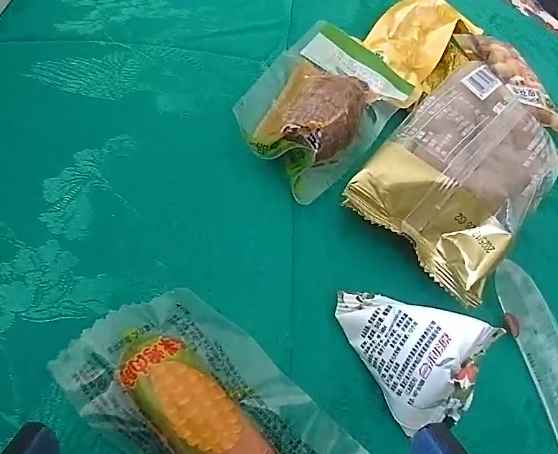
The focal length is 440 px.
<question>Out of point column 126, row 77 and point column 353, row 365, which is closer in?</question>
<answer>Point column 353, row 365</answer>
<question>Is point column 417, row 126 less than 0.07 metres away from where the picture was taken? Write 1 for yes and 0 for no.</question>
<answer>0</answer>
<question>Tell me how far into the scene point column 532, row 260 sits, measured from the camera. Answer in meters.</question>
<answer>Approximately 0.222 metres</answer>
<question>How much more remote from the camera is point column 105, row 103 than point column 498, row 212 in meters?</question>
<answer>Approximately 0.029 metres</answer>
